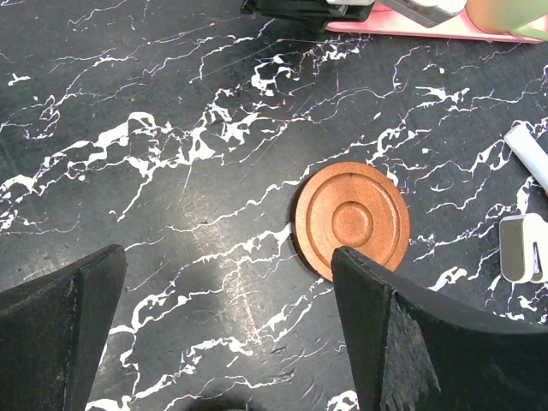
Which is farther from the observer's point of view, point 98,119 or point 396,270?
point 396,270

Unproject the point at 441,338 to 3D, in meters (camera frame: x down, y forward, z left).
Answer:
(0.025, 0.071, -0.031)

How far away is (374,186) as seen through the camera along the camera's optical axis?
341 mm

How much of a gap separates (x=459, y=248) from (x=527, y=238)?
59 mm

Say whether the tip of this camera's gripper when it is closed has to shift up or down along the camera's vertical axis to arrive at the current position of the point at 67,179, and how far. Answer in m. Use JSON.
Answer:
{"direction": "up", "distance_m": 0.039}

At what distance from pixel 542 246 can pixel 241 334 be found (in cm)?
29.4

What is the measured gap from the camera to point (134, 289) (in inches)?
10.89

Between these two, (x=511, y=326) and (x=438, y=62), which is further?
(x=438, y=62)

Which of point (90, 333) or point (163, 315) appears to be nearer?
point (90, 333)

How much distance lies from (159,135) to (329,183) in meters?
0.149

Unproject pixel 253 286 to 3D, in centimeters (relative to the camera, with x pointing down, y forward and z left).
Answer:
(6.7, 30.5, 1.7)

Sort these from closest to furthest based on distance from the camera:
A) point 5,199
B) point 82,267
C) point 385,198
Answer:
1. point 82,267
2. point 5,199
3. point 385,198

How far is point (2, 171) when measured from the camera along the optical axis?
0.260m

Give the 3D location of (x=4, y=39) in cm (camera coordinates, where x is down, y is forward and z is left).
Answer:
(-13.0, 27.3, 21.1)

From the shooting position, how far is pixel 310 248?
1.033ft

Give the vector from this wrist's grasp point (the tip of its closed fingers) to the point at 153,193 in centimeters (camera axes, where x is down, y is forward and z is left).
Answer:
(-2.9, 14.3, 7.7)

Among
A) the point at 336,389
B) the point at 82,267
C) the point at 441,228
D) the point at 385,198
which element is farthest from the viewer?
the point at 441,228

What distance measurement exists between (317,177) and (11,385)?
0.274 meters

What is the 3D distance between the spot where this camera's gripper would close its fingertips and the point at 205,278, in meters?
0.156

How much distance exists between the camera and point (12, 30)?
0.905 ft

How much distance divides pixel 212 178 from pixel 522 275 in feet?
0.977

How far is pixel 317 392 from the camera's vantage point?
308 millimetres

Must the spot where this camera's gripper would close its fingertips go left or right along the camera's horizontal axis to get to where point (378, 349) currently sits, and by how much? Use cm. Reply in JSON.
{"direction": "right", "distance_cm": 4.7}

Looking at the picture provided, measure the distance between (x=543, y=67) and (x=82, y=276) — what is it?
1.692 feet

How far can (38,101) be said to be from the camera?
0.900 ft

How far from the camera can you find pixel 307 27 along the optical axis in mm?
348

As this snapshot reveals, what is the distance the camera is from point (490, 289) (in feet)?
1.224
